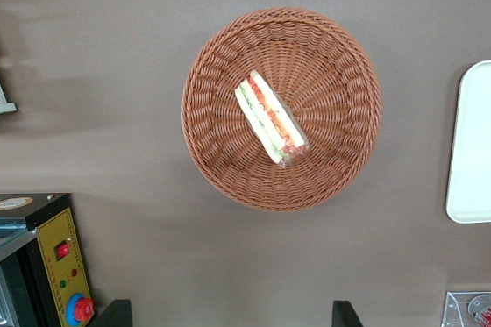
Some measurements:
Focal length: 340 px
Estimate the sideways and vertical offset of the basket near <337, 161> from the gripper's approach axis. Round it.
Right 14cm; up 4cm.
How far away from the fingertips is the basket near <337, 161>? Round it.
42cm.
